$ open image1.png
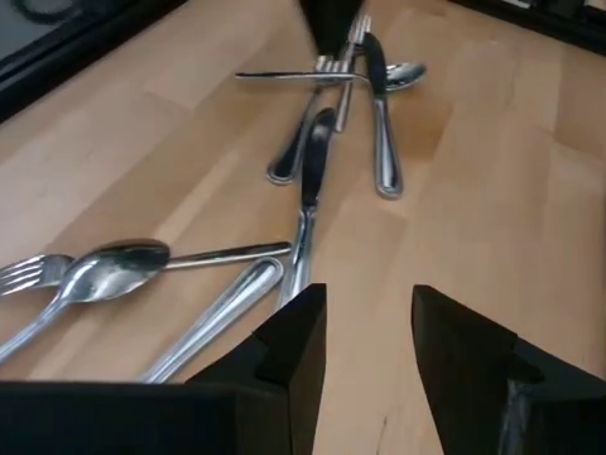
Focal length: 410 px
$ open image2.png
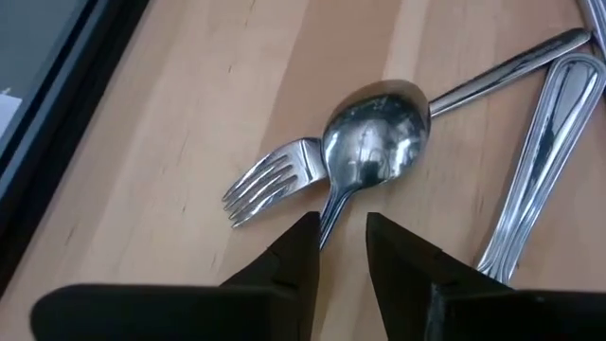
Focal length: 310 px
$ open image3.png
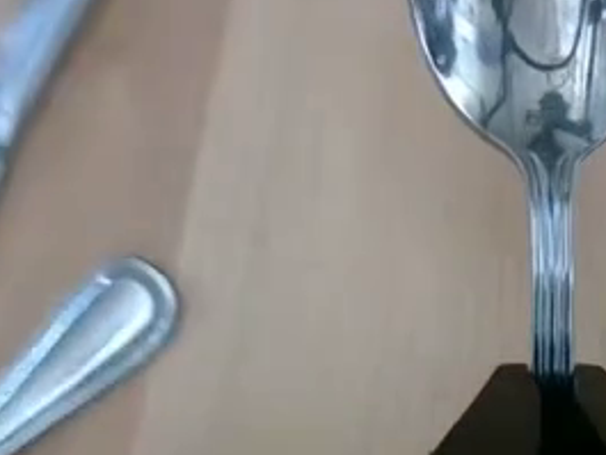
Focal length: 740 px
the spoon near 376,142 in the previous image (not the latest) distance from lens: 0.112 meters.
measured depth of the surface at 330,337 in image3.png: 0.156 meters.
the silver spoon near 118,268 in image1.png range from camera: 0.232 meters.
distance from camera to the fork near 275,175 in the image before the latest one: 0.128 meters.
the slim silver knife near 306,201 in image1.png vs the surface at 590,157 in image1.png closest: The slim silver knife near 306,201 in image1.png.
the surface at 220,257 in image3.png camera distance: 0.164 meters.
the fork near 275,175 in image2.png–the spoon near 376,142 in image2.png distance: 0.043 meters.
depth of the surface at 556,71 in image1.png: 0.428 meters.
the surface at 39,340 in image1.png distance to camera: 0.212 meters.
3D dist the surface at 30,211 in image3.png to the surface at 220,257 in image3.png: 0.042 meters.
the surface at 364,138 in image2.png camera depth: 0.113 meters.
